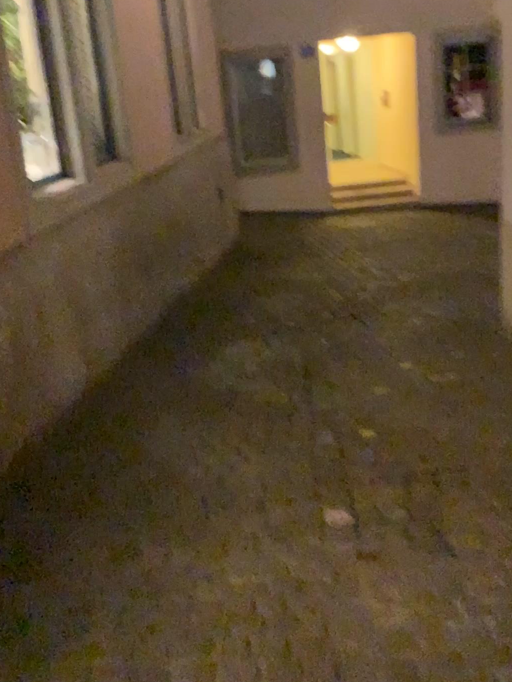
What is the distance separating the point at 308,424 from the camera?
3.89 metres

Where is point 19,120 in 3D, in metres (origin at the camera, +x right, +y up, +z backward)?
(-1.17, 1.09, -3.94)

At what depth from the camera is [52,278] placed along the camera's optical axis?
13.2ft

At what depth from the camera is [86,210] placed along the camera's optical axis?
4.64 m

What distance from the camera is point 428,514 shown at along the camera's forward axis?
2.82 metres

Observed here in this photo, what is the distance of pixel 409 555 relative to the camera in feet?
8.39

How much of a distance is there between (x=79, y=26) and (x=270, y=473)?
10.1 ft

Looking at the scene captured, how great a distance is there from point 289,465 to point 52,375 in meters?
1.29

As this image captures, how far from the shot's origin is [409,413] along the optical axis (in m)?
3.89

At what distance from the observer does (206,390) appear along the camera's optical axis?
15.0 ft

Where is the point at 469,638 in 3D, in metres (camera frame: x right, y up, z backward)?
(0.55, -0.76, -2.11)

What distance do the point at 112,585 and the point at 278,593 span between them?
524mm

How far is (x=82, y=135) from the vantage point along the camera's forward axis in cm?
487

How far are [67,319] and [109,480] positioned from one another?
1.15m

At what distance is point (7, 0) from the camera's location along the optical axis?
3831mm

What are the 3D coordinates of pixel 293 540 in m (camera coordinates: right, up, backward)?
(0.12, -0.66, -2.74)
